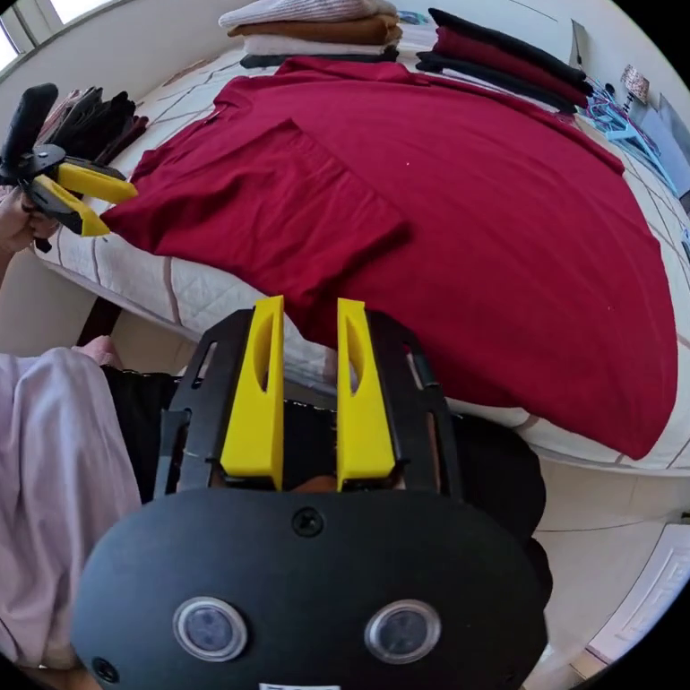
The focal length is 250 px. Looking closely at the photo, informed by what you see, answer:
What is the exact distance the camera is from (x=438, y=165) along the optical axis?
0.202 m

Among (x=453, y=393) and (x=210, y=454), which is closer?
(x=210, y=454)

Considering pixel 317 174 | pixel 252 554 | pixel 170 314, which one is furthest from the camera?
pixel 170 314

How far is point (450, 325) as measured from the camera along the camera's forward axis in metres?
0.172

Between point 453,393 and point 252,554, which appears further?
point 453,393

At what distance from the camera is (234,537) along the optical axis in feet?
0.133

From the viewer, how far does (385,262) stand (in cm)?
17.8

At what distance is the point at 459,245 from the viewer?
0.179 metres

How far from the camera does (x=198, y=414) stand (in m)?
0.066

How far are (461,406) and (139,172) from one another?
497 mm

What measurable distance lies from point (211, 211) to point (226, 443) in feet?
0.757

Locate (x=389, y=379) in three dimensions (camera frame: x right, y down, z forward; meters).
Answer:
(0.015, 0.012, 0.084)

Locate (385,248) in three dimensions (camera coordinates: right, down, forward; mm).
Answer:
(32, -72, 180)

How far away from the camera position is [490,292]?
0.171 m

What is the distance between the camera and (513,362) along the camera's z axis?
0.167 metres

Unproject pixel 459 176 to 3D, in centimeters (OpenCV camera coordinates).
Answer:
(11.5, -15.9, 19.7)

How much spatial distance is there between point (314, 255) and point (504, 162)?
0.245 m

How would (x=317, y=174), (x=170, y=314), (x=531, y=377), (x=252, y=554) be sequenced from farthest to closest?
(x=170, y=314)
(x=317, y=174)
(x=531, y=377)
(x=252, y=554)

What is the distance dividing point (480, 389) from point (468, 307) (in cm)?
6.3

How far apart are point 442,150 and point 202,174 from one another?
270 mm

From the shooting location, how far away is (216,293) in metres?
0.219

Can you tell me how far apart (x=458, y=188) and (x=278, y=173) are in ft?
0.569

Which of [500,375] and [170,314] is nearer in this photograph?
[500,375]
